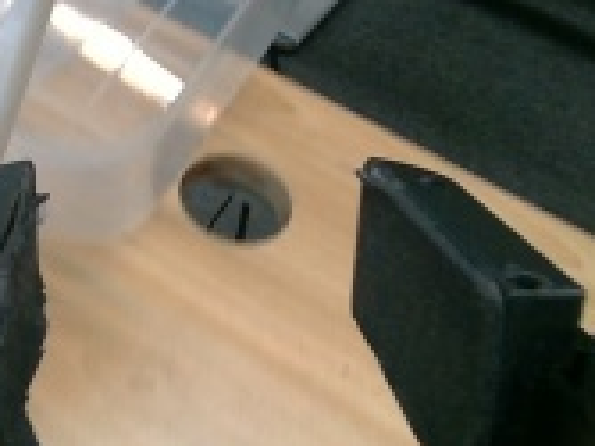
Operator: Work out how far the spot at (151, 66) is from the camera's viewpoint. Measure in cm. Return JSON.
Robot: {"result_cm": 36.3}
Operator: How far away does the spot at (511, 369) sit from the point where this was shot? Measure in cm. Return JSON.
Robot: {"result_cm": 7.8}
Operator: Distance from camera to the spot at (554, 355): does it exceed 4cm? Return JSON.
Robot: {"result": true}
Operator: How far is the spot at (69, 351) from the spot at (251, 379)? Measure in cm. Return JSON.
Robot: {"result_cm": 6.6}
